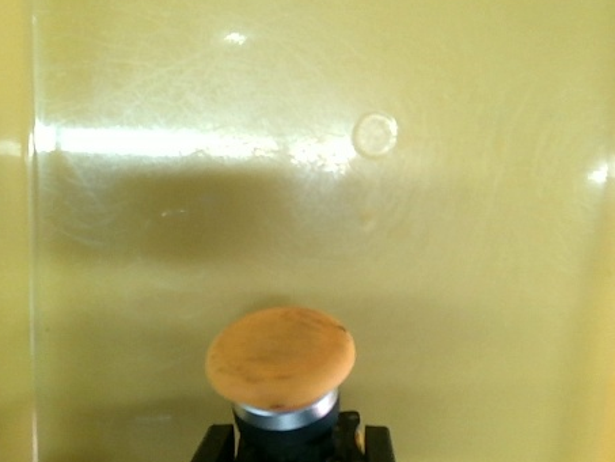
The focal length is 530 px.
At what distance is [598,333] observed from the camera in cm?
20.7

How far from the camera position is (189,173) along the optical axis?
0.572 feet

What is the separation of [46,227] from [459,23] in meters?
0.153

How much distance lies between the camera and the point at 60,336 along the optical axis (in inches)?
6.80

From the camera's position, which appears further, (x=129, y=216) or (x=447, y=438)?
(x=447, y=438)

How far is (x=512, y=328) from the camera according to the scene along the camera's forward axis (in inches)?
7.86

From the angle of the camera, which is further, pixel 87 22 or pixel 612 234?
pixel 612 234

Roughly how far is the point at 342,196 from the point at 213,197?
44 mm

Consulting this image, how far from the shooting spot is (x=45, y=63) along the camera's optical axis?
0.164 meters

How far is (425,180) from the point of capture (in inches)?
7.39

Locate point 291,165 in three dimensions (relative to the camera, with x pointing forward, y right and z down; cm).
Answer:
(17.9, -0.5, -2.2)

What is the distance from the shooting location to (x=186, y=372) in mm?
181

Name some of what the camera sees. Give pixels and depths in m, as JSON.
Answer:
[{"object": "yellow tray", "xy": [509, 209], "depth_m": 0.194}, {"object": "orange-capped button", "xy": [281, 370], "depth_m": 0.134}]

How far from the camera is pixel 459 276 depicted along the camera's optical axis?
19.4 centimetres

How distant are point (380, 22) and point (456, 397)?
0.140m

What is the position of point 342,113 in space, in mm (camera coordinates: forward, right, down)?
(181, 12, -40)
